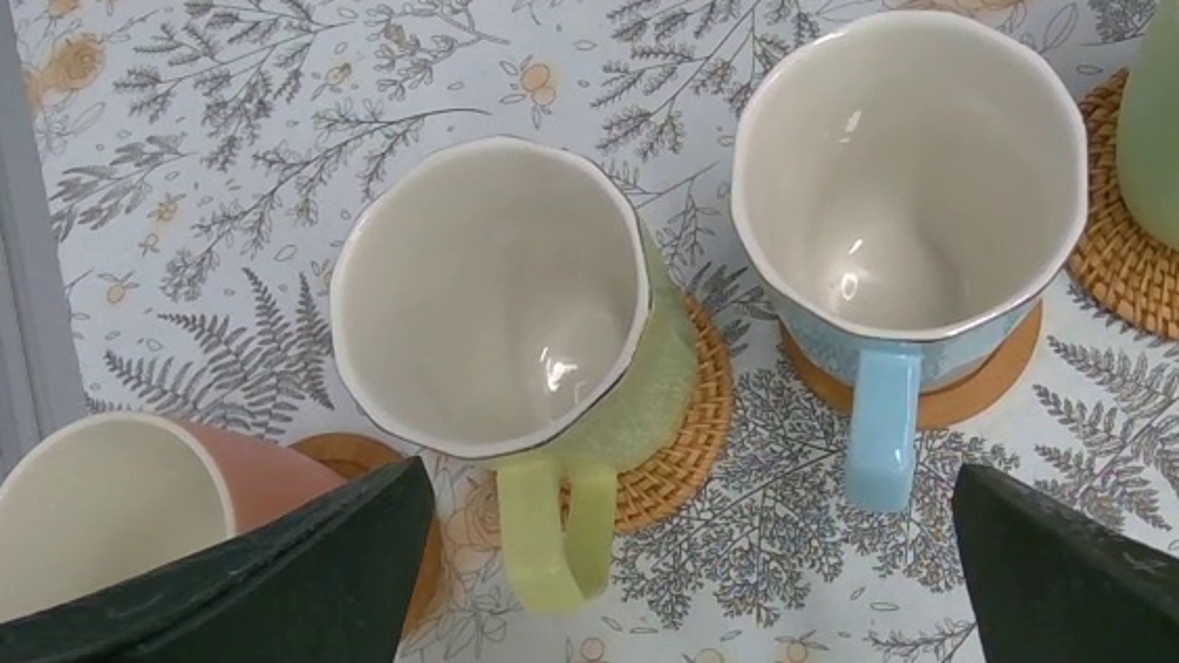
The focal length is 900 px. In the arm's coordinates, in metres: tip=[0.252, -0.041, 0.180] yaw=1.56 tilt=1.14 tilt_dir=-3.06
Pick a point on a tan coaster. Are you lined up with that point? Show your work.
Tan coaster: pixel (971, 394)
Where the gripper would land if lowered vertically: (789, 550)
Gap right in the picture ≈ 0.063 m
Gap up in the picture ≈ 0.052 m
Picture right, in the arm's axes = (cos(yaw), sin(yaw)) = (cos(1.56), sin(1.56)) = (0.011, 1.000)
Picture up, in the arm's axes = (-sin(yaw), cos(yaw)) = (-1.000, 0.011)
Move = gap right · picture right + gap up · picture up = 0.063 · (0.011, 1.000) + 0.052 · (-1.000, 0.011) = (-0.051, 0.064) m
New position = tip + move = (0.252, -0.041) + (-0.051, 0.064) = (0.201, 0.023) m
Distance to move = √((-0.051)² + 0.064²) = 0.082 m
Lined up (within 0.02 m)? 0.082 ≥ 0.02, so no
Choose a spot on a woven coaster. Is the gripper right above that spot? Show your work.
Woven coaster: pixel (661, 482)
Where the gripper would land if lowered vertically: (789, 550)
Gap right in the picture ≈ -0.044 m
Gap up in the picture ≈ 0.025 m
Picture right, in the arm's axes = (cos(yaw), sin(yaw)) = (cos(1.56), sin(1.56)) = (0.011, 1.000)
Picture up, in the arm's axes = (-sin(yaw), cos(yaw)) = (-1.000, 0.011)
Move = gap right · picture right + gap up · picture up = -0.044 · (0.011, 1.000) + 0.025 · (-1.000, 0.011) = (-0.025, -0.044) m
New position = tip + move = (0.252, -0.041) + (-0.025, -0.044) = (0.227, -0.085) m
Distance to move = √((-0.025)² + (-0.044)²) = 0.051 m
Lined up (within 0.02 m)? 0.051 ≥ 0.02, so no
